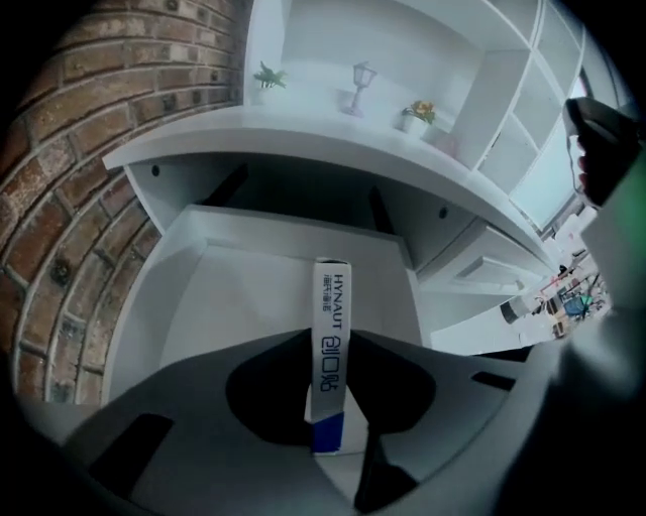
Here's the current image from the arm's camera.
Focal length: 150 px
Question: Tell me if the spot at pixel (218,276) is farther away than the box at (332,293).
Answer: Yes

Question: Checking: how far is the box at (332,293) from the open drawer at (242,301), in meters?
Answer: Approximately 0.157 m

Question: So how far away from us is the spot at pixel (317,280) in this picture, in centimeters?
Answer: Approximately 8.4 cm

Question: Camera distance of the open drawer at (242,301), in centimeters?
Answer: Approximately 18.4 cm

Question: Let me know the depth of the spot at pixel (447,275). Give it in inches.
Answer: Approximately 7.4 in

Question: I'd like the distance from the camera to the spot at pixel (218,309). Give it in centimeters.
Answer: Approximately 17.0 cm

